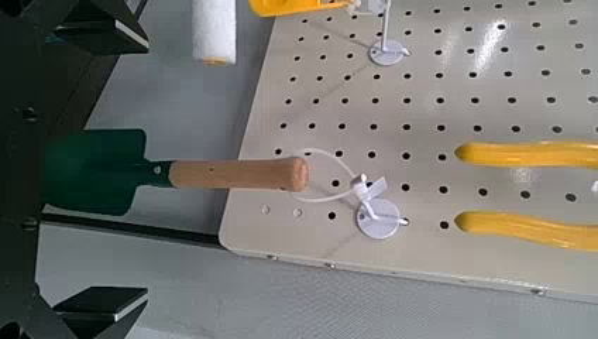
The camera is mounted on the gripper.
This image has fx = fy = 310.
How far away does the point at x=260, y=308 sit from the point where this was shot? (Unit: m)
Somewhere near 0.266 m.
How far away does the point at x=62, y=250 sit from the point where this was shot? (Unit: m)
Somewhere near 0.334 m.
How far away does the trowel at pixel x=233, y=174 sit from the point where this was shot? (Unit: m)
Somewhere near 0.181 m.
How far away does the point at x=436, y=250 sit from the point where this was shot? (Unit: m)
Somewhere near 0.227 m.
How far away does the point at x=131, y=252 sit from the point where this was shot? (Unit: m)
Somewhere near 0.314 m.
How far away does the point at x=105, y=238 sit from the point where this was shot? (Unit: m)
Somewhere near 0.327 m.
